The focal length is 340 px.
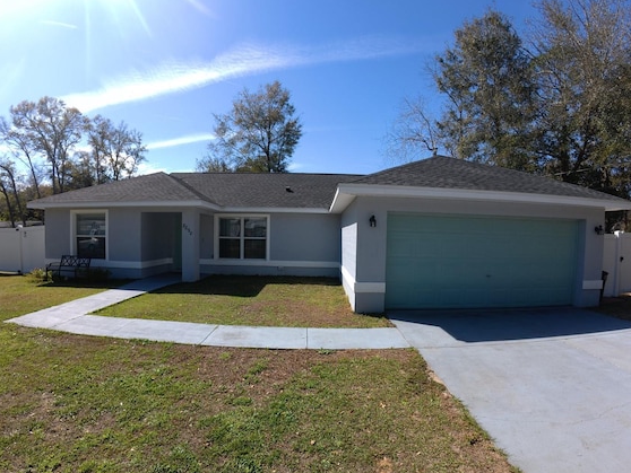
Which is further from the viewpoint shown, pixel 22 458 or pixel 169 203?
pixel 169 203

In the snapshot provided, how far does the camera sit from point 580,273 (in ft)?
27.3

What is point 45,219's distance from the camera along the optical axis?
41.3ft

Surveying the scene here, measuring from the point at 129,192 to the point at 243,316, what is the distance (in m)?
7.93

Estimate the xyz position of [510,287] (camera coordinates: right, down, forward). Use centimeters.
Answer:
(481, 126, 817)

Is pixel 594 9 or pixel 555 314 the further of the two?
pixel 594 9

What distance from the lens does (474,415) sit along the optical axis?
3473mm

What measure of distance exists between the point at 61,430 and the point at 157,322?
3.58 meters

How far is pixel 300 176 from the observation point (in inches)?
707

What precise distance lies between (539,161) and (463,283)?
14.5 m

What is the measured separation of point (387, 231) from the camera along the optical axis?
769cm

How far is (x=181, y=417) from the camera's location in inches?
135

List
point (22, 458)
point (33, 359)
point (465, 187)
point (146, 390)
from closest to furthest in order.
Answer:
point (22, 458)
point (146, 390)
point (33, 359)
point (465, 187)

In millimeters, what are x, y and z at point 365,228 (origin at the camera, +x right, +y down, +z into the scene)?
(1121, -166, 7470)

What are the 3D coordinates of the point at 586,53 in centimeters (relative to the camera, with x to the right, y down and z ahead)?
(1232, -830, 1538)

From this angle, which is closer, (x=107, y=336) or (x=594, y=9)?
(x=107, y=336)

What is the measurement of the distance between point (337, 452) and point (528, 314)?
668cm

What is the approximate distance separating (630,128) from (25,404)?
19.8 metres

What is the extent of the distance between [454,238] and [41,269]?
47.7ft

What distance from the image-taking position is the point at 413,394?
12.9 ft

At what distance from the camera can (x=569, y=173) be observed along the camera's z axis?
675 inches

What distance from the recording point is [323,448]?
9.60ft

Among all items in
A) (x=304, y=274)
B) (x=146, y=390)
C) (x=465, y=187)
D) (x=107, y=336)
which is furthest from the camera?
(x=304, y=274)
